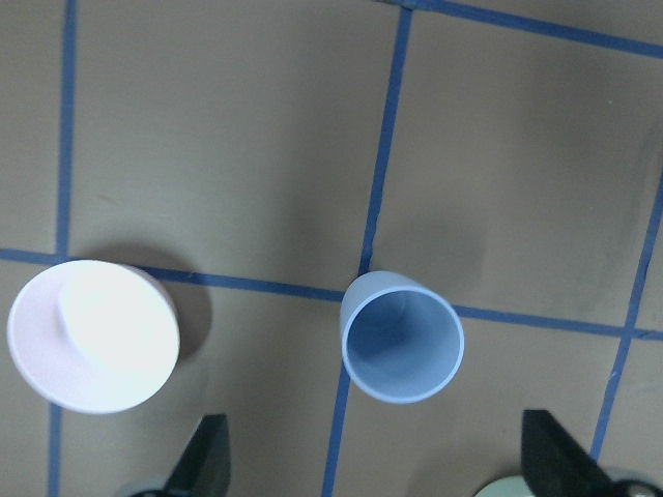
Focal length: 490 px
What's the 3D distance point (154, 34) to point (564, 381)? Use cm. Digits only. 45.0
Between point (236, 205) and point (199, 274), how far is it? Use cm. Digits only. 6.6
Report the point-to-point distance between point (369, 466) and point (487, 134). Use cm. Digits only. 31.2
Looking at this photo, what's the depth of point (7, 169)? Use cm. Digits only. 37.3
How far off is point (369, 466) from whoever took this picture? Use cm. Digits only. 44.4
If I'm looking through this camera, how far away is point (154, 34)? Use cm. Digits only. 36.0
